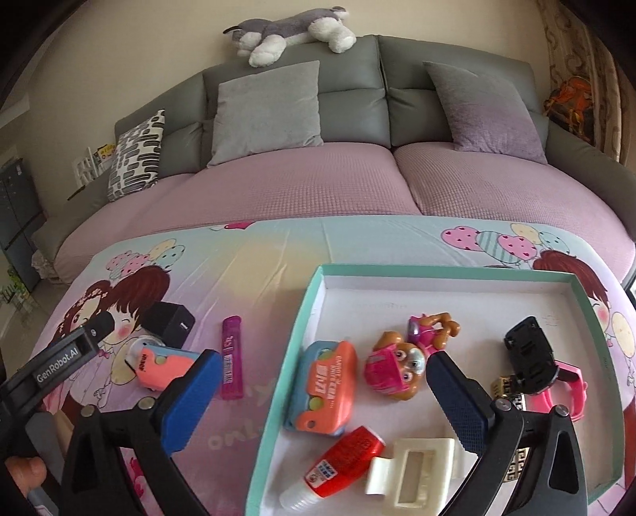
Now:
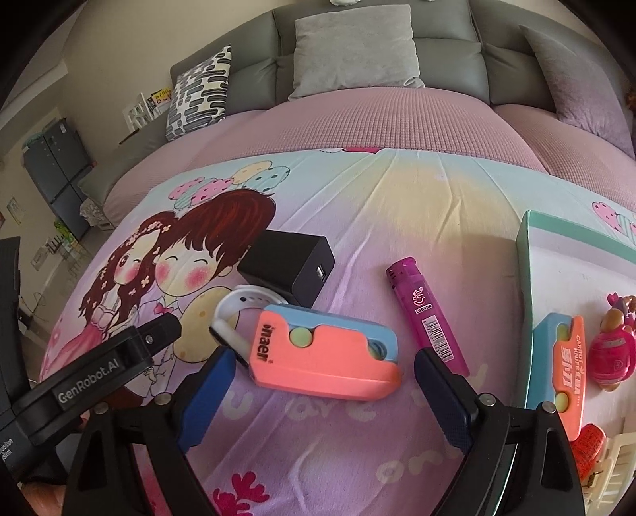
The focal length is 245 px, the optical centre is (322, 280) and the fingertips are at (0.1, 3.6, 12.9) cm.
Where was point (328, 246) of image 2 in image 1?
[187, 310]
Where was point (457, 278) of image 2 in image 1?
[263, 326]
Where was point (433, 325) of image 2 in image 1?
[228, 360]
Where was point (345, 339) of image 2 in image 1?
[182, 362]
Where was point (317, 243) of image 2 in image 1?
[178, 308]
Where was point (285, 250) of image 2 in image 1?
[162, 314]
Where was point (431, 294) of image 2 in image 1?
[238, 339]
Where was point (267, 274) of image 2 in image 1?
[153, 328]
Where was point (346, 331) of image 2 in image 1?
[183, 358]
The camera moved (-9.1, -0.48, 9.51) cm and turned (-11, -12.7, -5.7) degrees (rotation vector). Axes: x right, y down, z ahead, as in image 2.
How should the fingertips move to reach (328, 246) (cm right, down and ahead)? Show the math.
In image 1: (187, 310)
Lens distortion: too large to triangulate
Estimated depth ≈ 15.2 cm
Right of the camera = (x - centre x) × depth / focal length = (328 - 322) × 15.2 / 245 = 0.4 cm
Down from the camera = (y - centre y) × depth / focal length = (246 - 280) × 15.2 / 245 = -2.1 cm
From the fingertips = (right, down, depth) - fingertips = (0.4, -2.1, 15.2) - (0.1, 3.6, 12.9) = (0.3, -5.7, 2.3) cm
Between the fingers? no
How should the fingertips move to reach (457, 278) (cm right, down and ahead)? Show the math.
In image 1: (263, 326)
Lens distortion: too large to triangulate
Estimated depth ≈ 13.8 cm
Right of the camera ≈ 8.5 cm
Down from the camera ≈ -0.1 cm
From the fingertips = (right, down, depth) - fingertips = (8.5, -0.1, 13.8) - (0.1, 3.6, 12.9) = (8.4, -3.7, 0.9) cm
Between the fingers? no
